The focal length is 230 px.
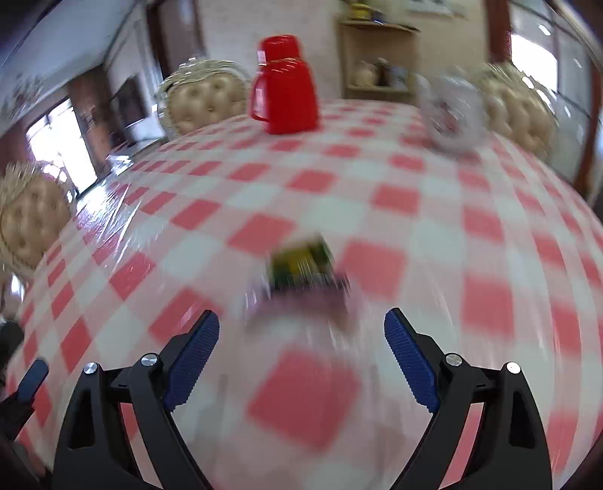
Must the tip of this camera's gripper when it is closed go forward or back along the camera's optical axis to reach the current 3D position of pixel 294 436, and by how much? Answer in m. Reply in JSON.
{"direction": "back", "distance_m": 0.027}

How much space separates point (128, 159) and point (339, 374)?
326.4cm

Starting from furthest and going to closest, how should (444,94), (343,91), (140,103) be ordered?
(140,103) → (343,91) → (444,94)

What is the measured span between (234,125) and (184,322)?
2.127 ft

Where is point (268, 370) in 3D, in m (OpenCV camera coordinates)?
(-0.021, 0.077, 0.135)

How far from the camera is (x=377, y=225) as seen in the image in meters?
0.222

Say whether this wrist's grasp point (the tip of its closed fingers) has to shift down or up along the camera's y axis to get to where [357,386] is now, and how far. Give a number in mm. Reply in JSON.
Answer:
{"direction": "down", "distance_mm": 46}

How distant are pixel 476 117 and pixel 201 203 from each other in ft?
1.534

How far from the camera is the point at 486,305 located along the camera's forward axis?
141 millimetres

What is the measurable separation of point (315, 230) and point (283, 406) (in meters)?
0.160

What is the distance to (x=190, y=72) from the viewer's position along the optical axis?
2.775 feet

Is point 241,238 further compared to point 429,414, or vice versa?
point 241,238

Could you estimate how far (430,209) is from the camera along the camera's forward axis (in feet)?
0.762

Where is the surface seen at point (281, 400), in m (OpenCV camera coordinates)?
(-0.012, 0.091, 0.119)

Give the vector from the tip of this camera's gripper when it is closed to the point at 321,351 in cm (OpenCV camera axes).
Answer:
(1.1, 2.9, 1.2)

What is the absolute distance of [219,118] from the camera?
101.2 cm

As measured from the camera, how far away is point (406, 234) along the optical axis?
208mm

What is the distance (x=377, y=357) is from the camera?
0.435 ft

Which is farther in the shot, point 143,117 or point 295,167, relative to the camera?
point 143,117

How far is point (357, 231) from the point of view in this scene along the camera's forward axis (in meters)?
0.218

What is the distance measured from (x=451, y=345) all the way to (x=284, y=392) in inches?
4.56

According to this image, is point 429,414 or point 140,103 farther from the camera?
point 140,103

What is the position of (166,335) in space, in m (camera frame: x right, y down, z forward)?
(-0.111, 0.069, 0.157)

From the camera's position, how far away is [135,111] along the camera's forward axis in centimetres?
225.0

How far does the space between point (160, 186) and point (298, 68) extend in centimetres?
36.9

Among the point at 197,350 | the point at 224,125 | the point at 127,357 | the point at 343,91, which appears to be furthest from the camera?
the point at 343,91

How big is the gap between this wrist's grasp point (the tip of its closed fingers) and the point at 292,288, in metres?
0.021
